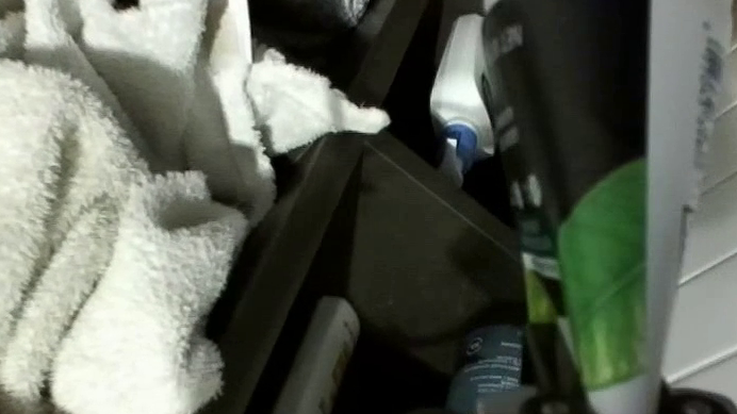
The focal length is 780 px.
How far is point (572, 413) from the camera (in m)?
0.127
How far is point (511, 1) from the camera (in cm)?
13.4
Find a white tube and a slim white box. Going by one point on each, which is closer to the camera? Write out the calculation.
White tube: pixel (580, 117), depth ≈ 12.6 cm
Slim white box: pixel (309, 395), depth ≈ 43.0 cm
Depths: 12.6 < 43.0
Closer to the camera: white tube
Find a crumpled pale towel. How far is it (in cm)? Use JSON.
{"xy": [28, 193], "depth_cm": 23.9}
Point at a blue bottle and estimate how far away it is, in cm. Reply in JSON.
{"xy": [490, 367], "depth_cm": 42.5}
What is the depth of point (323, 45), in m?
0.560
